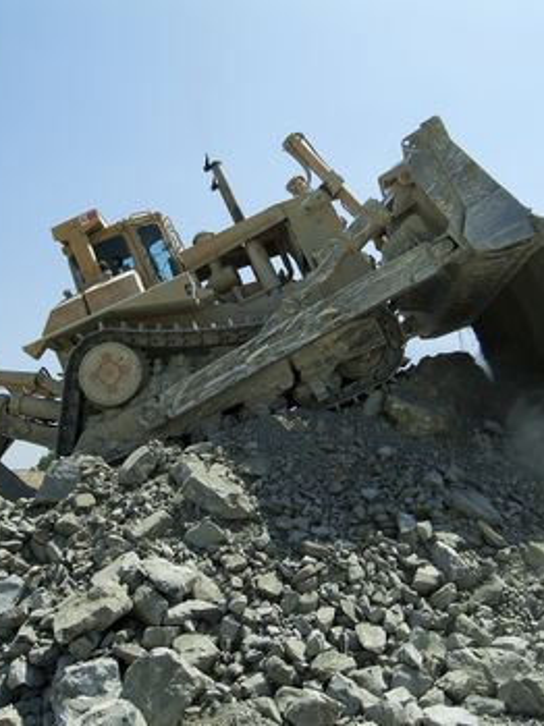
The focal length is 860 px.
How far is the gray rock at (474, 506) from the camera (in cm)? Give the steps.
Opposite edges: (447, 490), (501, 521)
Actual size ≈ 38.9 cm
Apparent size = √((501 - 447)² + (521 - 490)²) = 62 px
Depth = focal length × actual size / apparent size = 860 × 38.9 / 62 = 539.6 cm
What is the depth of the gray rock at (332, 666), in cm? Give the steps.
Opposite edges: (311, 672), (353, 657)
Actual size ≈ 19.9 cm
Apparent size = √((353 - 311)² + (672 - 657)²) = 45 px
Depth = focal length × actual size / apparent size = 860 × 19.9 / 45 = 380.3 cm
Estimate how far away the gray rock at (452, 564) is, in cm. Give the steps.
Opposite edges: (429, 549), (478, 582)
Actual size ≈ 32.4 cm
Apparent size = √((478 - 429)² + (582 - 549)²) = 59 px
Depth = focal length × actual size / apparent size = 860 × 32.4 / 59 = 472.3 cm
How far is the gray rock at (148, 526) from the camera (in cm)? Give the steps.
Opposite edges: (131, 538), (170, 514)
Actual size ≈ 26.7 cm
Apparent size = √((170 - 131)² + (538 - 514)²) = 46 px
Depth = focal length × actual size / apparent size = 860 × 26.7 / 46 = 499.2 cm
